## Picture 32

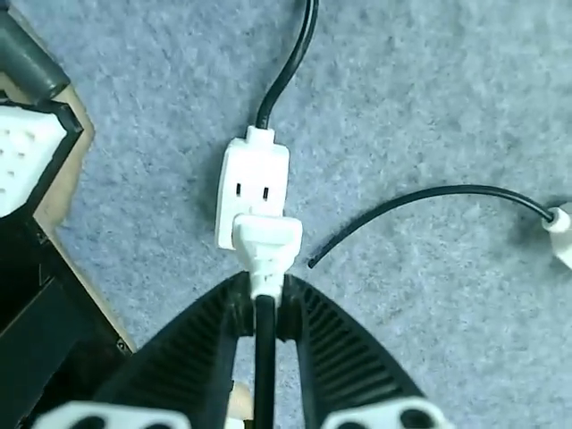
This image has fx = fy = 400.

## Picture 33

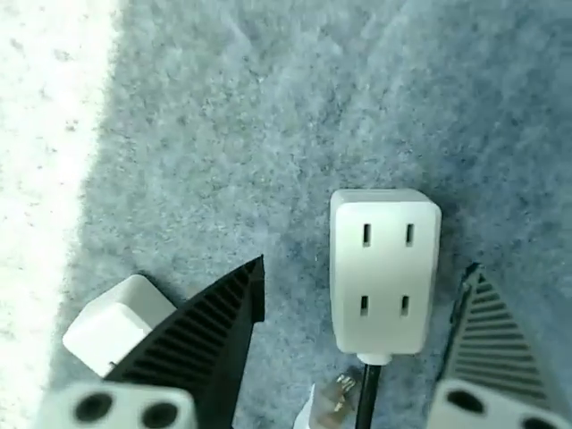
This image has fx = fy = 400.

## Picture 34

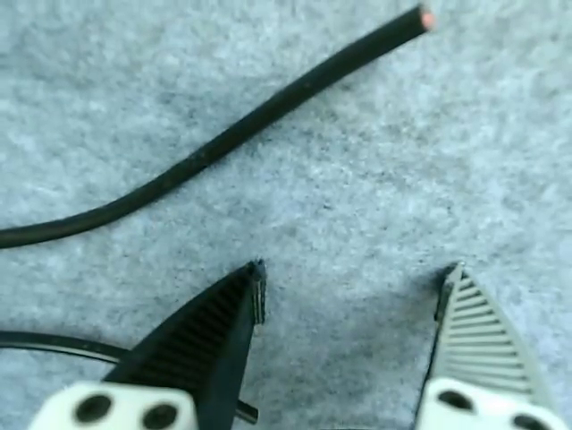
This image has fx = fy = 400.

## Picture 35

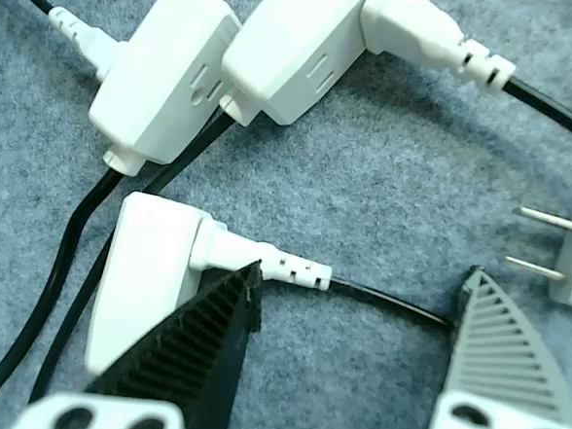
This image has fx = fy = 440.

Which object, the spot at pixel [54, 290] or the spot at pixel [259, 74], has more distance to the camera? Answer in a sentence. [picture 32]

The spot at pixel [54, 290] is further away.

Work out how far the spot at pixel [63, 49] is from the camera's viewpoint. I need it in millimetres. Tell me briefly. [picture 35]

Around 176 mm.

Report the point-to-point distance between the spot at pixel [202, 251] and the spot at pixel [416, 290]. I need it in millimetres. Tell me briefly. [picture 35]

Best guess: 72 mm.

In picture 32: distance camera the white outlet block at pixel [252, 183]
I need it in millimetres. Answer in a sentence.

That's 175 mm.

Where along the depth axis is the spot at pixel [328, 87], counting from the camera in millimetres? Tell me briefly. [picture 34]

Roughly 90 mm from the viewpoint.

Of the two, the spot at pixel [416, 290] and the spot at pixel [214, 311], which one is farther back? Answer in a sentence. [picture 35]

The spot at pixel [416, 290] is the more distant one.

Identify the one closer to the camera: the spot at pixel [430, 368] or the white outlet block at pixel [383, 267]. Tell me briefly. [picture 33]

The white outlet block at pixel [383, 267], I think.

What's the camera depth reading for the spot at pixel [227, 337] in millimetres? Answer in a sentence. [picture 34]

The spot at pixel [227, 337] sits about 97 mm away.

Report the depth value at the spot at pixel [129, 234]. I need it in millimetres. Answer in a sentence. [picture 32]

It's roughly 205 mm from the lens.

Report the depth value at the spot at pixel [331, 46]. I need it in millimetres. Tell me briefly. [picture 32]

167 mm or so.

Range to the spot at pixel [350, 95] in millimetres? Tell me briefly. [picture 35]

About 152 mm from the camera.

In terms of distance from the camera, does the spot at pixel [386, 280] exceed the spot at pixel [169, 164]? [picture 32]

Yes

